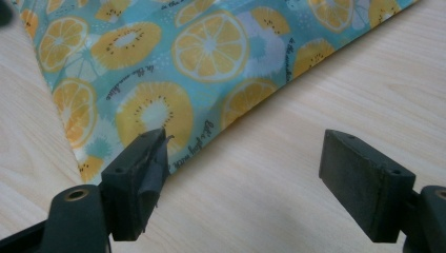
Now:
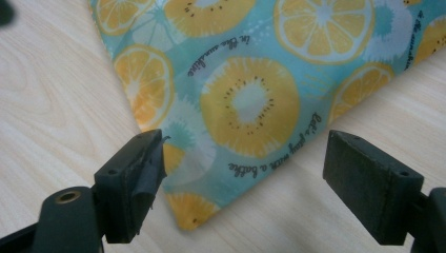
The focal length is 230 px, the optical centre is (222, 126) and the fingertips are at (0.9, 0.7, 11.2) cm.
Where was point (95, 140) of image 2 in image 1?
[35, 160]
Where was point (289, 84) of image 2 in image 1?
[185, 99]
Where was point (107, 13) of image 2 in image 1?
[46, 54]
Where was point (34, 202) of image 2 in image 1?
out of view
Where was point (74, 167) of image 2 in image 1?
[14, 184]
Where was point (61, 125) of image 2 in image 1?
[4, 151]
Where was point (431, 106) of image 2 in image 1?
[317, 109]
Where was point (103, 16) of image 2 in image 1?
[43, 57]
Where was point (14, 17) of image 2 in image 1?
out of view
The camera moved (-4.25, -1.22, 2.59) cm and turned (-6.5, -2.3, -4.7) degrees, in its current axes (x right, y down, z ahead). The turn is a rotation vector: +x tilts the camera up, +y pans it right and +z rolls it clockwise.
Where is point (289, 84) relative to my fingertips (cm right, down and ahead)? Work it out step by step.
In image 1: (185, 99)
Lens distortion: small
With the camera's turn undone = (185, 99) rotated by (6.5, 2.3, 4.7) degrees = (197, 70)
Shift in x = 197 - 289 = -92 px
Pixels from centre = 197 - 222 = -25 px
Depth = (focal length * move right - pixels from centre * move ahead) / shift = (230 * (-4.25) - (-25) * 2.59) / (-92) = (-977.5 - (-64.75)) / (-92) = -912.75 / (-92) = 9.9 cm
Right of the camera = (x - centre x) * depth / focal length = (289 - 222) * 9.9 / 230 = 2.9 cm
Down from the camera = (y - centre y) * depth / focal length = (84 - 126) * 9.9 / 230 = -1.8 cm
From the fingertips = (right, down, depth) - fingertips = (2.9, -1.8, 9.9) - (0.9, 0.7, 11.2) = (2.0, -2.5, -1.3) cm
Would the fingertips close on that exact spot? no
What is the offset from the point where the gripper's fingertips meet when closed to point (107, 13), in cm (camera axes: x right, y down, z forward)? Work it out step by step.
In image 1: (46, 54)
Lens distortion: small
With the camera's turn undone = (46, 54) rotated by (6.5, 2.3, 4.7) degrees = (60, 12)
Shift in x = 60 - 107 = -47 px
Pixels from centre = 60 - 222 = -162 px
Depth = (focal length * move right - pixels from centre * move ahead) / shift = (230 * (-4.25) - (-162) * 2.59) / (-47) = (-977.5 - (-419.58)) / (-47) = -557.92 / (-47) = 11.9 cm
Right of the camera = (x - centre x) * depth / focal length = (107 - 222) * 11.9 / 230 = -6.0 cm
Down from the camera = (y - centre y) * depth / focal length = (13 - 126) * 11.9 / 230 = -5.8 cm
From the fingertips = (right, down, depth) - fingertips = (-6.0, -5.8, 11.9) - (0.9, 0.7, 11.2) = (-6.9, -6.5, 0.7) cm
Would the fingertips close on that exact spot? no
